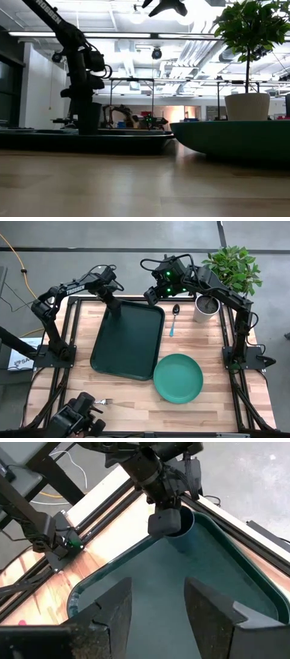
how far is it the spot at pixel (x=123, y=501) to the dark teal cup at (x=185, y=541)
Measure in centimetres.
25.4 cm
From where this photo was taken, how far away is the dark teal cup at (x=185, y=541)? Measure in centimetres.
52.6 cm
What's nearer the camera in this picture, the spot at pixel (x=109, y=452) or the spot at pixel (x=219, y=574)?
The spot at pixel (x=109, y=452)
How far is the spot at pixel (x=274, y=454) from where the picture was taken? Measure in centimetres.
153.4 cm
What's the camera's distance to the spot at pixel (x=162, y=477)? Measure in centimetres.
38.4 cm
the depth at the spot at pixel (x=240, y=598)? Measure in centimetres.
42.4 cm
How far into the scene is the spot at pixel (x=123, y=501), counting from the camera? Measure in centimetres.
64.5 cm
